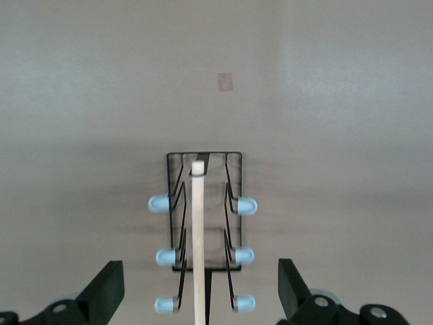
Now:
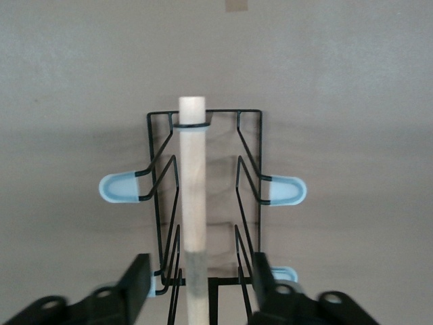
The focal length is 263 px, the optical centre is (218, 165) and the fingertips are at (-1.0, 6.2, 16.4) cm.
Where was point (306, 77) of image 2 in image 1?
[271, 132]
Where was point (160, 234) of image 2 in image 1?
[172, 235]
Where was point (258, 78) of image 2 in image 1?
[239, 132]
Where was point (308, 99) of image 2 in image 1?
[272, 145]
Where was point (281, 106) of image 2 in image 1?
[255, 150]
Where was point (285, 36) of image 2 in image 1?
[256, 106]
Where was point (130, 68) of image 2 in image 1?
[156, 124]
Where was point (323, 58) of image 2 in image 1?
[281, 120]
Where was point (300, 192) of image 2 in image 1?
[253, 207]
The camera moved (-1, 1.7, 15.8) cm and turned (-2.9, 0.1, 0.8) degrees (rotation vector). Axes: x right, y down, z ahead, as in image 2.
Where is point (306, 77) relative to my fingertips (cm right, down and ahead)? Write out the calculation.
Match in image 1: (271, 132)
Lens distortion: small
Corrected for the turn = (271, 132) rotated by (2.9, -0.1, -0.8) degrees = (270, 118)
Shift in y = 118 − 77 = 41 px
Pixels from centre = 118 − 165 = -47 px
Depth = (focal length × move down − pixels from centre × move ahead) ÷ shift = (263 × 1.7 − (-47) × 15.8) ÷ 41 = (447.1 − (-742.6)) ÷ 41 = 1189.7 ÷ 41 = 29.0 cm
Right of the camera = (x − centre x) × depth ÷ focal length = (306 − 218) × 29.0 ÷ 263 = 9.7 cm
Down from the camera = (y − centre y) × depth ÷ focal length = (77 − 165) × 29.0 ÷ 263 = -9.7 cm
Offset = (right, down, depth) − fingertips = (9.7, -9.7, 29.0) − (-1.0, 6.2, 16.4) = (10.7, -15.9, 12.6) cm
Between the fingers? no
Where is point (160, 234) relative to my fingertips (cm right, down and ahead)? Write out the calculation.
Match in image 1: (172, 235)
Lens distortion: small
Corrected for the turn = (172, 235) rotated by (2.9, -0.1, -0.8) degrees = (173, 222)
Shift in x = 173 − 160 = 13 px
Pixels from centre = 173 − 218 = -45 px
Depth = (focal length × move right − pixels from centre × move ahead) ÷ shift = (263 × (-1) − (-45) × 15.8) ÷ 13 = (-263 − (-711)) ÷ 13 = 448 ÷ 13 = 34.5 cm
Right of the camera = (x − centre x) × depth ÷ focal length = (160 − 218) × 34.5 ÷ 263 = -7.6 cm
Down from the camera = (y − centre y) × depth ÷ focal length = (234 − 165) × 34.5 ÷ 263 = 9.1 cm
Offset = (right, down, depth) − fingertips = (-7.6, 9.1, 34.5) − (-1.0, 6.2, 16.4) = (-6.6, 2.9, 18.1) cm
Between the fingers? no
